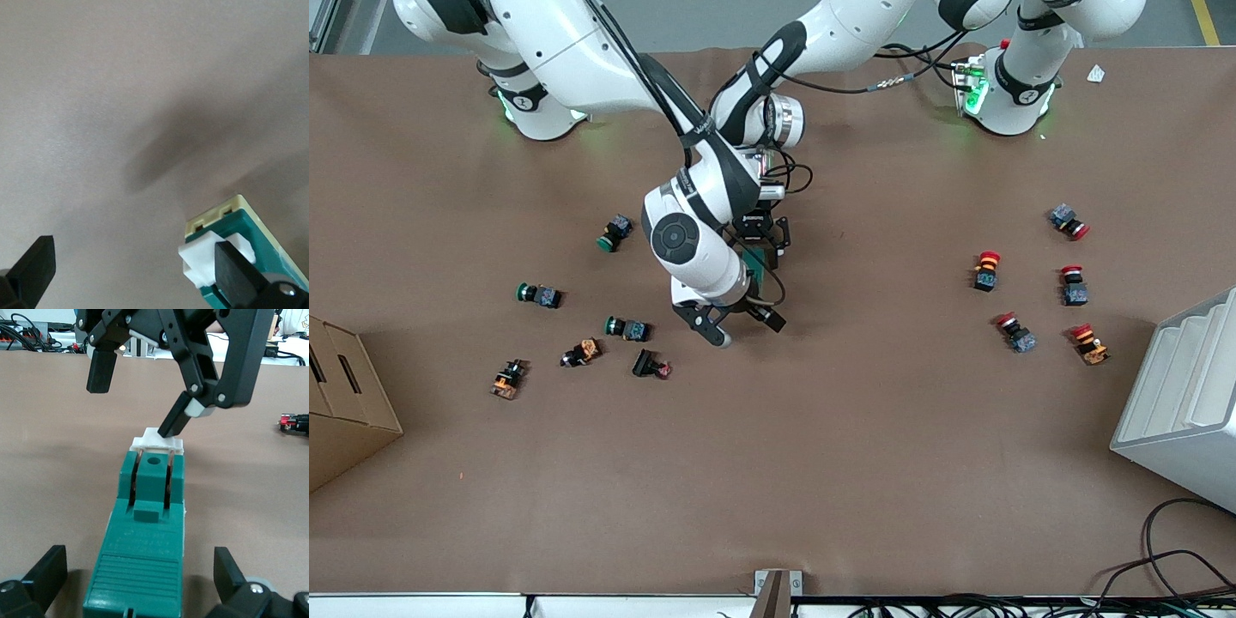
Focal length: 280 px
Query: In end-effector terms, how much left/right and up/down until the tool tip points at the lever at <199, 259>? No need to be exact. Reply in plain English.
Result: To point right at the lever at <199, 259>, I need to shift 0.04 meters right and 0.00 meters down.
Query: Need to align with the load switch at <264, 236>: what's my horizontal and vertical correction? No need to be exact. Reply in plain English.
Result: The lateral and vertical move bringing the gripper in line with the load switch at <264, 236> is 0.08 meters right and 0.00 meters up.
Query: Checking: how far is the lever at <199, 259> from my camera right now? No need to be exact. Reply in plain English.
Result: The distance from the camera to the lever at <199, 259> is 0.15 meters.
